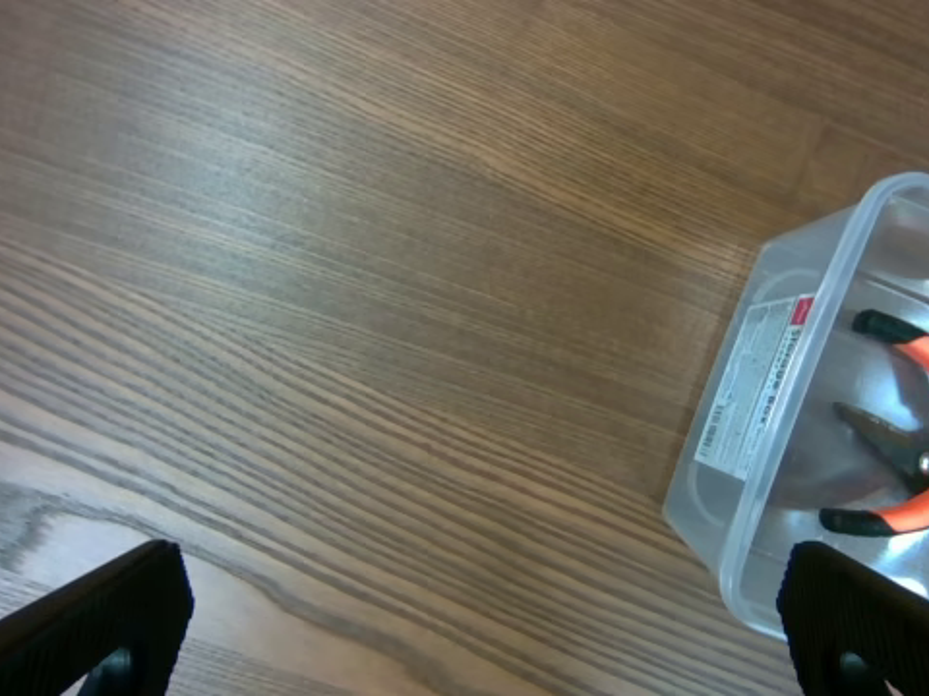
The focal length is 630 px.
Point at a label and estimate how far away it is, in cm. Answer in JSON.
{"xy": [763, 354], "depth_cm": 26.7}
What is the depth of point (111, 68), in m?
0.30
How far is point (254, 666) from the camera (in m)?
0.32
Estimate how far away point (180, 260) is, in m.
0.30
